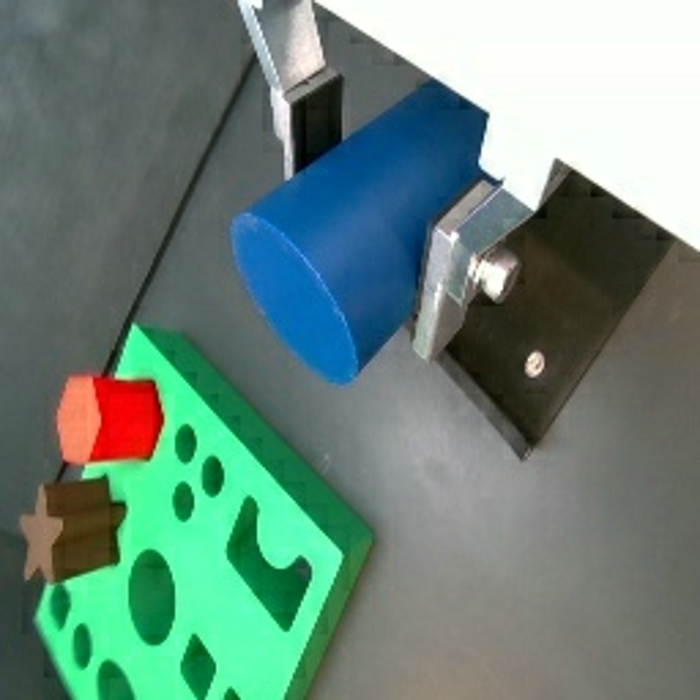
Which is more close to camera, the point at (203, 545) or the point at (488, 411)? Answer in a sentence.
Between the point at (203, 545) and the point at (488, 411), the lens is nearest to the point at (488, 411).
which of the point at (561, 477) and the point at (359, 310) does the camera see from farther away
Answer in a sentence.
Between the point at (561, 477) and the point at (359, 310), the one lying at greater depth is the point at (561, 477).
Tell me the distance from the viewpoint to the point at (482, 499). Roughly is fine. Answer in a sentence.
Relative to the camera, the point at (482, 499) sits at a depth of 267 mm.
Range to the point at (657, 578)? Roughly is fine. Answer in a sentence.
The estimated depth of the point at (657, 578) from the camera is 224 mm.
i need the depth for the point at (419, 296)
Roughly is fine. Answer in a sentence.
In this image, the depth of the point at (419, 296) is roughly 129 mm.
